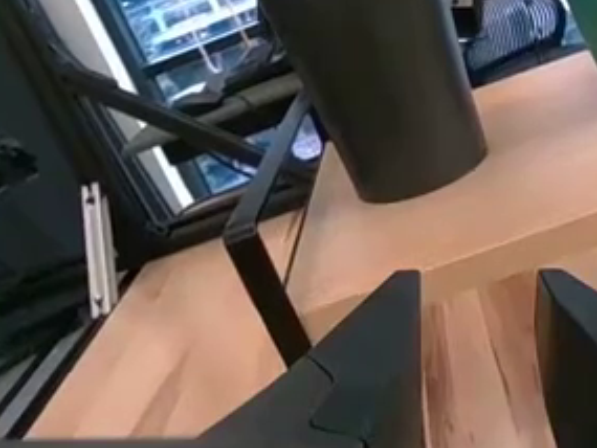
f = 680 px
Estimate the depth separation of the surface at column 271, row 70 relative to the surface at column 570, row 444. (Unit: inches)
49.5
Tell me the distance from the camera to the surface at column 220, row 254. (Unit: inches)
30.2
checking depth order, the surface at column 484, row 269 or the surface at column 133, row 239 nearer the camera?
surface at column 484, row 269
